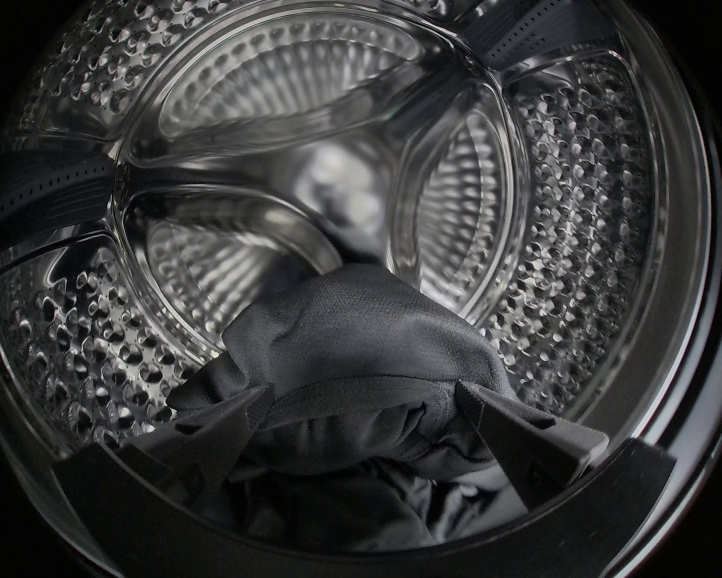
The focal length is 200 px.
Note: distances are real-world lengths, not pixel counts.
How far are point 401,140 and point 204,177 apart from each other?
0.175 m

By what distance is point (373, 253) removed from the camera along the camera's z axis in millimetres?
166

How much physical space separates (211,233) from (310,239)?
0.094m

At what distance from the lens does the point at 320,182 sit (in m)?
0.146

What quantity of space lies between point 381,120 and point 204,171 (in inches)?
6.25

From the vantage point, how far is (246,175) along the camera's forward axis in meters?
0.134

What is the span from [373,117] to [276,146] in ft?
0.272

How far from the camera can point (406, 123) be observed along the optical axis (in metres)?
0.137

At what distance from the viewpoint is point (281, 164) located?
5.33 inches

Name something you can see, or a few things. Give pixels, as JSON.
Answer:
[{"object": "dark garment", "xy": [354, 338]}]

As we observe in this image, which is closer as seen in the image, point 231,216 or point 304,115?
point 304,115

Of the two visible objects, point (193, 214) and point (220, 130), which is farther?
point (193, 214)

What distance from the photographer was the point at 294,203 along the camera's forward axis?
5.85 inches

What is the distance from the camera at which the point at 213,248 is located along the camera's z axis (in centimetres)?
14.9

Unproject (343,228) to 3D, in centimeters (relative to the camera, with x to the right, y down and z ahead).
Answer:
(-1.5, -5.0, 15.8)

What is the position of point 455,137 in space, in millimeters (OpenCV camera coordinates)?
(100, -161, 163)

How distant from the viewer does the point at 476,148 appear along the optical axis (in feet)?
0.470
